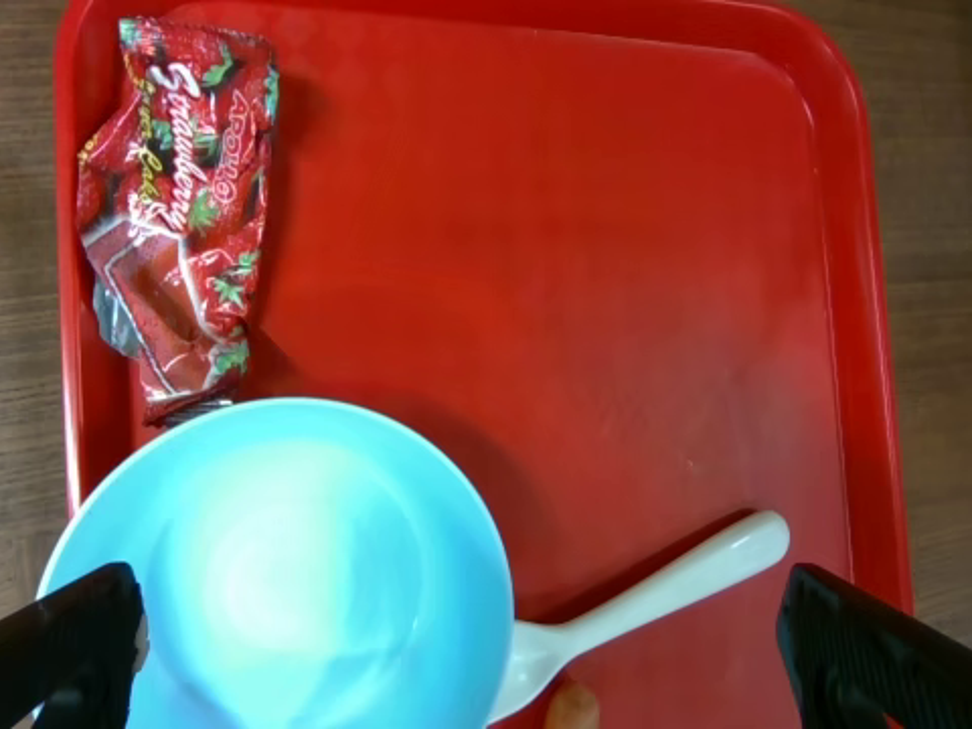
Question: If the image were rotated a full 360 degrees, which side would the pale blue bowl at pixel (x=296, y=523) be on, right or left?
a) left b) right
Answer: a) left

Question: A person stands in front of the camera, facing it. Which of their hands, left or right, is farther from the red candy wrapper?
a) right b) left
Answer: b) left

Question: Because of the red candy wrapper, which side of the frame is the safe lane, left or right?
a) right b) left
Answer: a) right

